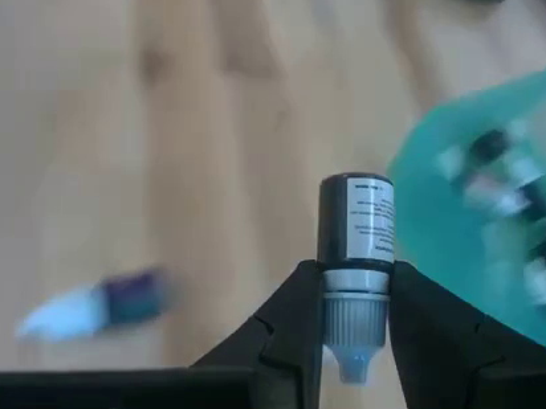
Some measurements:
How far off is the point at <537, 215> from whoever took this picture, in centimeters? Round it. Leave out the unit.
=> 26
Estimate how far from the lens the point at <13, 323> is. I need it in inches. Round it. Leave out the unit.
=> 7
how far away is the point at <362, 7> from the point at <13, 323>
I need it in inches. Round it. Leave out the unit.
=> 11
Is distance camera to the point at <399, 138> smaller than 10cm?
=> no
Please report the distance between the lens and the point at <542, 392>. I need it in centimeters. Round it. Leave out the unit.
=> 4
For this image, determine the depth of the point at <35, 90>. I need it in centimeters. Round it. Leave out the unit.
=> 21
